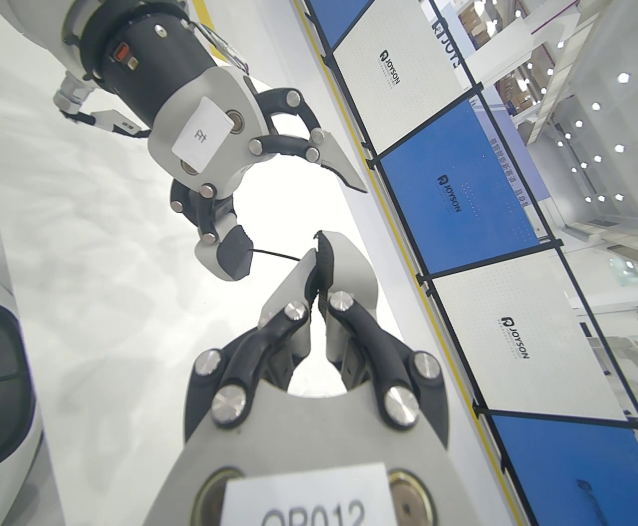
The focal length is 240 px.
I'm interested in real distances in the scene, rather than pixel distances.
Measure the straight-line distance from the spot at pixel (584, 169) to the spot at pixel (575, 370). Reply in plain English.

approx 5.94m

Work out how far the spot at pixel (535, 207) is from the camera's viewpoint. Reply in plain English.

Around 1.65m.

Can you estimate how far the spot at pixel (449, 209) is from the spot at pixel (553, 300)? Reply in plain English.

Around 0.97m.

Depth comparison between the spot at pixel (584, 169) and the spot at pixel (575, 370): which is farther? Reply in plain English.

My answer is the spot at pixel (584, 169).

